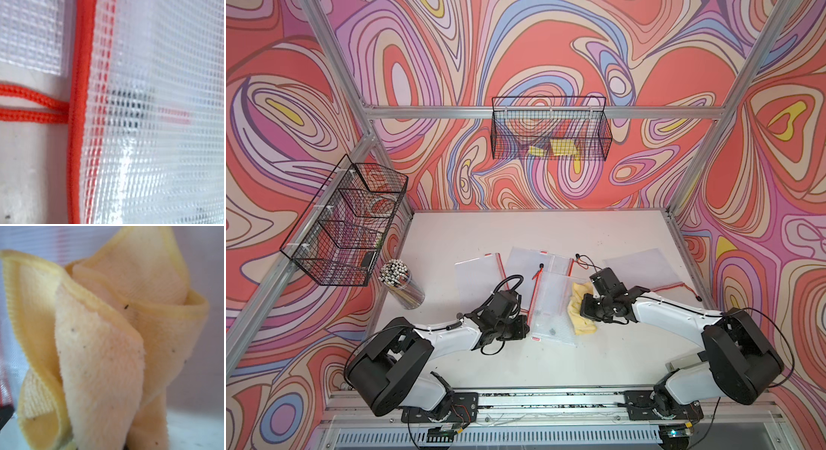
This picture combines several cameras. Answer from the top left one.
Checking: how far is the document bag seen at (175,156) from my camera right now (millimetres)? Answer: 121 mm, roughly.
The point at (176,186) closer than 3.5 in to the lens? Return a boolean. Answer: false
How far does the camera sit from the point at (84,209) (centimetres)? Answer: Roughly 9.2 cm from the viewpoint.
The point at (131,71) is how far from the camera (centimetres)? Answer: The point at (131,71) sits about 10.1 cm away.
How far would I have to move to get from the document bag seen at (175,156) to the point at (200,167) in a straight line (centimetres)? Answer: Just about 2.2 cm.
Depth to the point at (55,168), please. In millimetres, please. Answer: Looks like 87 mm.
